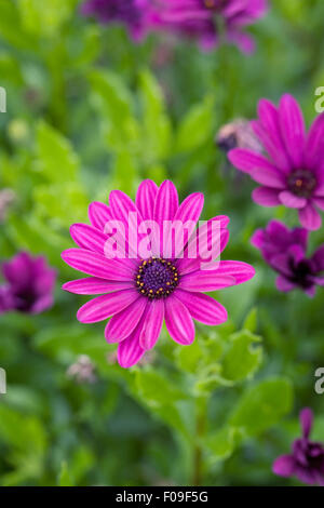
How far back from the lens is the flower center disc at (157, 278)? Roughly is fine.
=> 30 cm, roughly.
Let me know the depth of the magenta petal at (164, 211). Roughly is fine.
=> 29 cm from the camera.
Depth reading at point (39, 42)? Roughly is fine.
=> Its depth is about 46 cm.
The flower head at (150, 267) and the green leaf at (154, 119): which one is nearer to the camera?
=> The flower head.
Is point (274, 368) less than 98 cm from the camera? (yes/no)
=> Yes
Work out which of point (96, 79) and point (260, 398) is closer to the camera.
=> It looks like point (260, 398) is nearer.
